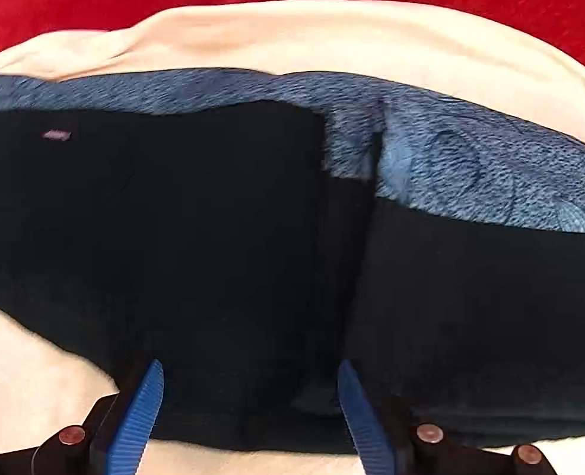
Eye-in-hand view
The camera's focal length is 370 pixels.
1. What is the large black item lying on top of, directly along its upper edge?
Blue-grey fabric
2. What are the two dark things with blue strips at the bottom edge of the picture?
Gripper fingers
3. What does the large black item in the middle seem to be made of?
Cloth
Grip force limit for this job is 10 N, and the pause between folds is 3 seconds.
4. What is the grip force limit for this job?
The grip force limit is 10 N.
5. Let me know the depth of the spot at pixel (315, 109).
20.0 centimeters
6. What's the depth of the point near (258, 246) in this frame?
18.3 centimeters
